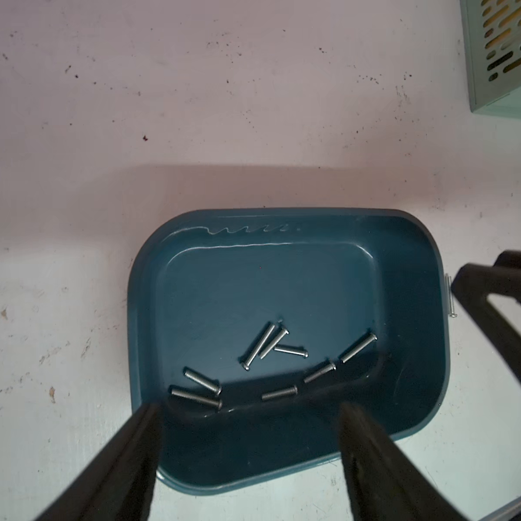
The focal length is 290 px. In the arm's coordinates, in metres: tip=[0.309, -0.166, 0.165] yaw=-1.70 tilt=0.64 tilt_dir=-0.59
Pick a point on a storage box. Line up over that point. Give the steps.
Storage box: at (259, 288)
Going straight down, the gripper lands at: (189, 340)
Offset right in the picture ≈ 0.060 m
Offset up in the picture ≈ 0.039 m
Picture right, in the arm's axes = (cos(yaw), sin(yaw)) = (cos(-1.70), sin(-1.70)) = (-0.129, -0.992)
Picture up, in the arm's axes = (-sin(yaw), cos(yaw)) = (0.992, -0.129)
Move = offset right × picture right + offset up × picture up = 0.060 × (-0.129, -0.992) + 0.039 × (0.992, -0.129) = (0.031, -0.065) m
New position = tip + move = (0.309, -0.166) + (0.031, -0.065) = (0.340, -0.231) m
Distance to move = √(0.031² + (-0.065)²) = 0.072 m
Lined up to begin with (within 0.02 m)? 0.072 ≥ 0.02, so no
